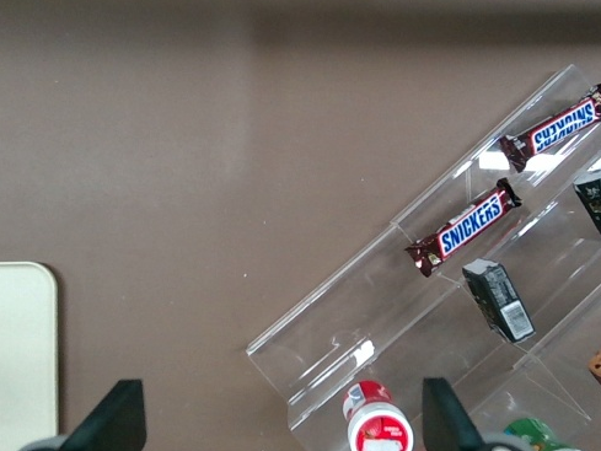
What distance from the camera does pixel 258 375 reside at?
1.941 feet

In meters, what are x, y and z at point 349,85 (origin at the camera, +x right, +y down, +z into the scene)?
(0.060, -0.172, 0.592)

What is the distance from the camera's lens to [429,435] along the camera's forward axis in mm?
139

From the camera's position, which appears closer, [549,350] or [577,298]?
[549,350]

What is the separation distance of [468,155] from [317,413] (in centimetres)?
34.9

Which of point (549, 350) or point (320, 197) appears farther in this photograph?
point (320, 197)

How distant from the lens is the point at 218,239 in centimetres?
58.9

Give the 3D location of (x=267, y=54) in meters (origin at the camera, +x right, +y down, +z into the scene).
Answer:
(-0.040, -0.209, 0.592)

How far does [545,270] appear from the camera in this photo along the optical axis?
0.579 m

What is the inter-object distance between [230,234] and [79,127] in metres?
0.221

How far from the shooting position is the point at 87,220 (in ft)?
1.937

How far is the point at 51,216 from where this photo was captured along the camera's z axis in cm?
59.0

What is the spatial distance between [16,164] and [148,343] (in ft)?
0.864

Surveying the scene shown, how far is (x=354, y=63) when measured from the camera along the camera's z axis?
592 millimetres

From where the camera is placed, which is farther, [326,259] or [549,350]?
[326,259]

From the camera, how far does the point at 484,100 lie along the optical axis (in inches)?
23.34

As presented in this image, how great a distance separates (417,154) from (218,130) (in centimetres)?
24.4

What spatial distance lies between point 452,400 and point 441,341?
1.587ft

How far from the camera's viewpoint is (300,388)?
0.583 m

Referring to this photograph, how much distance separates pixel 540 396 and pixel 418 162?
0.291m

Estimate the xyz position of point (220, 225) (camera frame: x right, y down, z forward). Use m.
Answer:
(-0.096, 0.000, 0.589)
